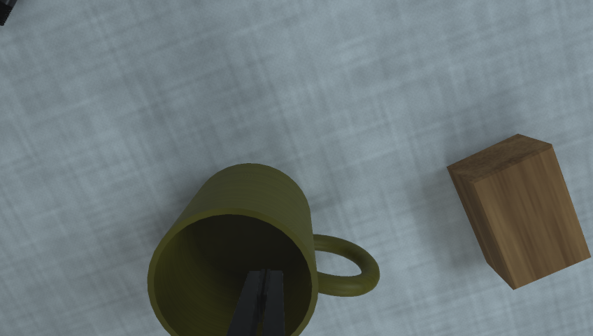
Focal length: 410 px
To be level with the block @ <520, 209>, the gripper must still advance 68 mm.
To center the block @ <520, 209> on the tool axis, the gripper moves 138 mm right and 5 mm up.
